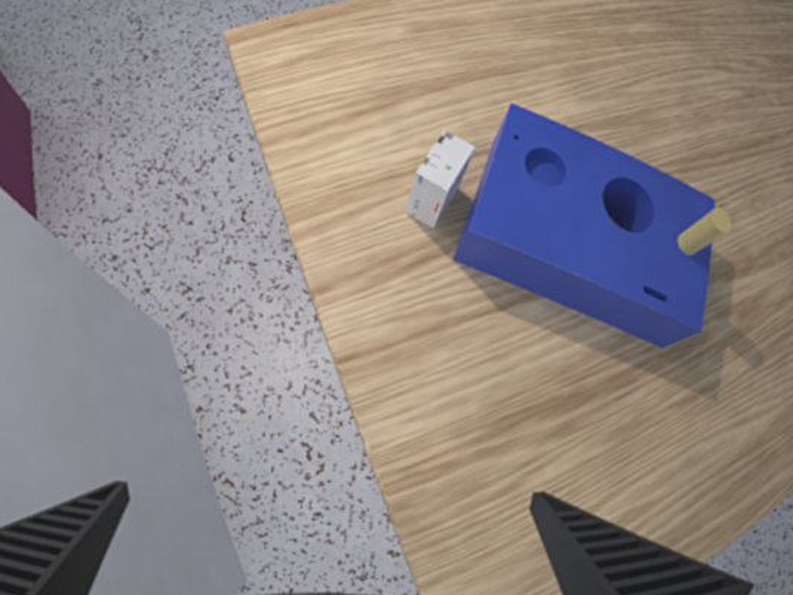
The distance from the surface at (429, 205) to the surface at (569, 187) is 3.9 inches.
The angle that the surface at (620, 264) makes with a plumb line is 90°.
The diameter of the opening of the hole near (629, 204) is 1.7 inches.
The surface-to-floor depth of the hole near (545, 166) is 0.4 inches.
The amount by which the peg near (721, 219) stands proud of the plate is 1.7 inches.
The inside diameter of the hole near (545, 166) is 1.2 inches.
